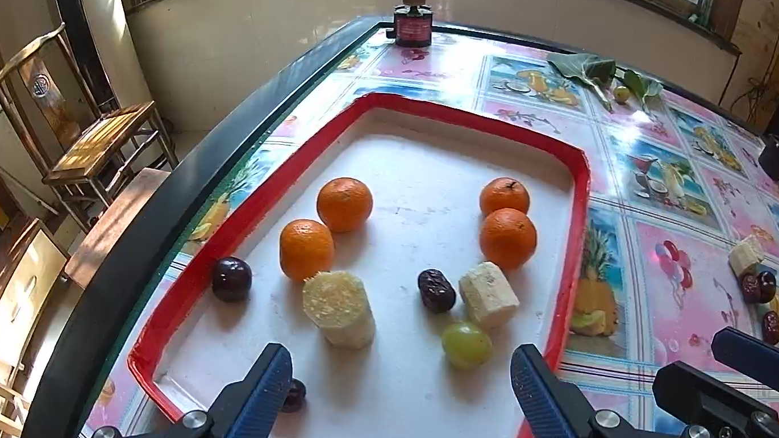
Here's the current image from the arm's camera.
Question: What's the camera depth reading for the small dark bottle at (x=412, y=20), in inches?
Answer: In this image, the depth of the small dark bottle at (x=412, y=20) is roughly 15.9 inches.

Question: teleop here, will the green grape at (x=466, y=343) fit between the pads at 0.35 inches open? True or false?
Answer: False.

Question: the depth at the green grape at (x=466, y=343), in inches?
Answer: The green grape at (x=466, y=343) is at a depth of 6.2 inches.

